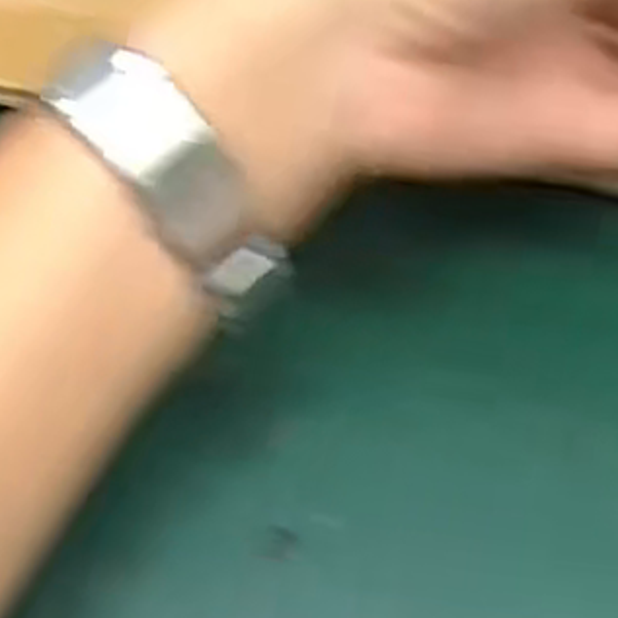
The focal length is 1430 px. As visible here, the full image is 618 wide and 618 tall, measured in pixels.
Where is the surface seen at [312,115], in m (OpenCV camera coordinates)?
(0.001, -0.044, 0.326)

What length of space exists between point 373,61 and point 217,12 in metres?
0.037

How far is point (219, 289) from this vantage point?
331 mm

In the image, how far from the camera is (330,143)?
33.2 centimetres

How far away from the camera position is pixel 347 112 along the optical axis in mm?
330

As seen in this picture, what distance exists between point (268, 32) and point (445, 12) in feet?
0.134

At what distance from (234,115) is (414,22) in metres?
0.046

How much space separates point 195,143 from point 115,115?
19mm

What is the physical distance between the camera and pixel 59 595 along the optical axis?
0.377 m

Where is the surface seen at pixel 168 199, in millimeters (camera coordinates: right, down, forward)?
(-31, -24, 320)

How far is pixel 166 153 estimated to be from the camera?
0.316 meters

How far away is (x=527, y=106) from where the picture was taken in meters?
0.367

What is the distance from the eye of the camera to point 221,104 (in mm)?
320

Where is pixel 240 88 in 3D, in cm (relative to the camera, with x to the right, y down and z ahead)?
(-1.5, -4.9, 32.0)

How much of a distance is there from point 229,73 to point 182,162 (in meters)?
0.022

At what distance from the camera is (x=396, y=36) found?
0.324 metres

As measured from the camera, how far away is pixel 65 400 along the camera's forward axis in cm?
31.4
